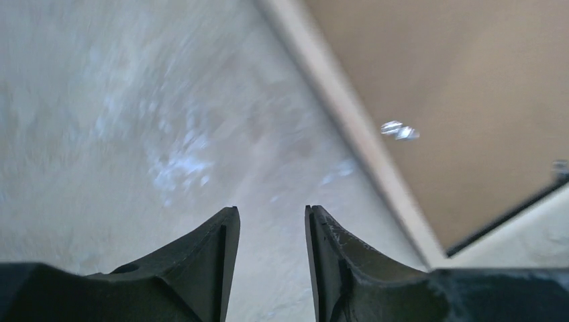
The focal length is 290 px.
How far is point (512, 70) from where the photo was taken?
0.200 meters

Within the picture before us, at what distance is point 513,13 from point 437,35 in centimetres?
4.9

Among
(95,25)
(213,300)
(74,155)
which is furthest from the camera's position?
(74,155)

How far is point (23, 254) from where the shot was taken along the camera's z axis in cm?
20.8

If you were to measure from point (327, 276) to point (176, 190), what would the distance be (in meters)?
0.148

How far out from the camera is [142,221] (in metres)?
0.211

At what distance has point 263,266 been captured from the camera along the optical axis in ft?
0.775

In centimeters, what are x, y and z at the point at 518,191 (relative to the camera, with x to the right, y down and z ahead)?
(19.4, 2.3, 24.1)

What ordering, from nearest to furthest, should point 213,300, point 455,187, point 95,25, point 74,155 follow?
point 213,300 < point 95,25 < point 74,155 < point 455,187

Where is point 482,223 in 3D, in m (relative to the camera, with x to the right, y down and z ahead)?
(0.168, 0.051, 0.248)

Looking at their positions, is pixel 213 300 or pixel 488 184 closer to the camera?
pixel 213 300

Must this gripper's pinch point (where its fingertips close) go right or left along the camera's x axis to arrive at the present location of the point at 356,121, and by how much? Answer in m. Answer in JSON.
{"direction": "right", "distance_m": 0.056}

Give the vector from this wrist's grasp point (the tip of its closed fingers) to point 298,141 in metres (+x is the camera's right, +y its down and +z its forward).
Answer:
(0.015, -0.041, 0.057)

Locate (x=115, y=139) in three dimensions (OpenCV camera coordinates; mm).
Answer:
(-115, -16, 190)

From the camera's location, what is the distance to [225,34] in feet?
0.582

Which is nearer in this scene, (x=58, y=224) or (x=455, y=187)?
(x=58, y=224)

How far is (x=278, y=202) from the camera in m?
0.219

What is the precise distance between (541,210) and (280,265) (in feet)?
0.771

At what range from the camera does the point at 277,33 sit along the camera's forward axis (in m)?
0.181

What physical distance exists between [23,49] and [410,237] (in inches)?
11.80

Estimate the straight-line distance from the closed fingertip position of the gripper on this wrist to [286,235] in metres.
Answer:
0.087

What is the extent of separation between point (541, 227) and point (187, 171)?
1.016 ft

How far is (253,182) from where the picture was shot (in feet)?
0.693

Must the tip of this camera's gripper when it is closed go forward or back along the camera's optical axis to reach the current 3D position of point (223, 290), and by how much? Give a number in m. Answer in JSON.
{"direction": "back", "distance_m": 0.040}

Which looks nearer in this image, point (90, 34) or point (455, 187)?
point (90, 34)

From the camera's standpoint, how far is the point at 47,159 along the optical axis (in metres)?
0.189
